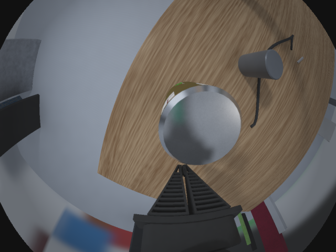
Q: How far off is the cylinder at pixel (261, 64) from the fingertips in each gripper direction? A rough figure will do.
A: 0.10 m to the right, 0.13 m up and 0.02 m forward
